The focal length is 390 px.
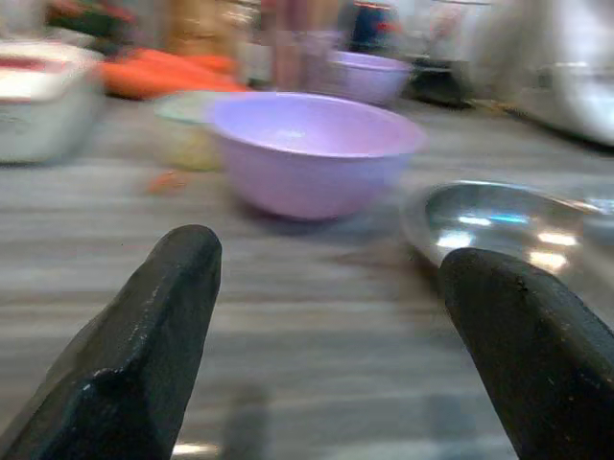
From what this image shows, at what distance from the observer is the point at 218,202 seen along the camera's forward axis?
10.62 inches

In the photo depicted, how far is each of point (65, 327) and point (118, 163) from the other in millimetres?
181

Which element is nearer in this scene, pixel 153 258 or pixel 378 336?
pixel 153 258

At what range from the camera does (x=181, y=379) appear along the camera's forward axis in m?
0.07

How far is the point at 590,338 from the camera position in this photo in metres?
0.06

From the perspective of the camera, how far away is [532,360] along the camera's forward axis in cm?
6.9

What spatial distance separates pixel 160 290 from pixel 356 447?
0.10m

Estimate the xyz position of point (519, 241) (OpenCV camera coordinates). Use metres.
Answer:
(0.133, 0.007, 0.245)

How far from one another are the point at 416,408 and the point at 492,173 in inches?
11.71

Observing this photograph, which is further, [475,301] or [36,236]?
[36,236]

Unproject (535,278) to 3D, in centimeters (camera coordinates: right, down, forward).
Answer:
(4.4, 0.9, 7.5)

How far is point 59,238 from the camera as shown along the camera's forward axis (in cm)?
22.2

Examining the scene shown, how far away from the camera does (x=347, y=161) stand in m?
0.21

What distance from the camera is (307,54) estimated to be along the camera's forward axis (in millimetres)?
378

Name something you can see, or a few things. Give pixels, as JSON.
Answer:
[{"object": "bowl", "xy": [312, 148]}]

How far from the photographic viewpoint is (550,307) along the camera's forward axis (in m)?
0.07

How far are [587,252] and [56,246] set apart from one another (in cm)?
31.3

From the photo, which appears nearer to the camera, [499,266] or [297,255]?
[499,266]
